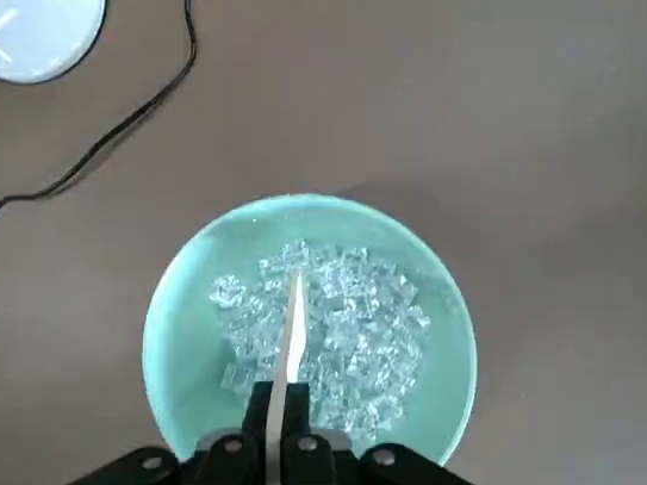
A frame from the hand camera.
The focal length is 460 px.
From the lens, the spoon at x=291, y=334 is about 185 millimeters away.
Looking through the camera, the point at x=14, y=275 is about 384 millimeters away.
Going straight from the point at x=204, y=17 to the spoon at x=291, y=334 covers 292 millimeters.
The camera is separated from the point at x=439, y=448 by 268 millimeters.
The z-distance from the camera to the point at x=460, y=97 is 351 millimeters.
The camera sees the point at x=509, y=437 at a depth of 360 millimeters.
